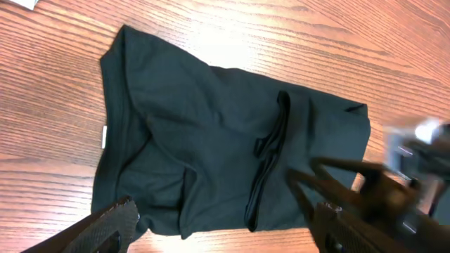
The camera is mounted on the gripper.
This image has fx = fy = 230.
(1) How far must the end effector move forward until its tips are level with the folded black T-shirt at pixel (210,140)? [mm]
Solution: 195 mm.
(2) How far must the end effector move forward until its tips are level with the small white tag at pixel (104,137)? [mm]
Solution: 162 mm.
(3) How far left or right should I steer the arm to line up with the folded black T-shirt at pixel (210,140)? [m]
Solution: 0.020 m to the left, more or less.
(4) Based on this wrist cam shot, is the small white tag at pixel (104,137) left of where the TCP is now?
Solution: Yes
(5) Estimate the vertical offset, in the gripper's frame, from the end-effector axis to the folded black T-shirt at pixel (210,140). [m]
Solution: It's 0.079 m down in the gripper's frame.
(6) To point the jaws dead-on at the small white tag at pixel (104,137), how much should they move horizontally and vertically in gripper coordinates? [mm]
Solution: Go 142 mm to the left and 56 mm down.
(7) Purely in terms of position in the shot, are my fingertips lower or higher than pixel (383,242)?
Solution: The fingertips are higher in the shot.
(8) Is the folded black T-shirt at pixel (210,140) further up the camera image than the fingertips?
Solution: Yes.
